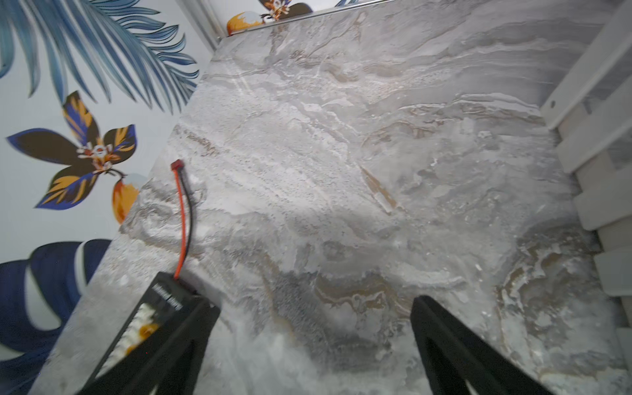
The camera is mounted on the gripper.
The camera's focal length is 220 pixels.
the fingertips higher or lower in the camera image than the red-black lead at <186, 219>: lower
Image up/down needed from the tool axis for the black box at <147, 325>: down
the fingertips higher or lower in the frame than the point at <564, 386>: higher
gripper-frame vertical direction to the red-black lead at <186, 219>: down
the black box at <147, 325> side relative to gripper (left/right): left
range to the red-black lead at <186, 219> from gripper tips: 0.19 m
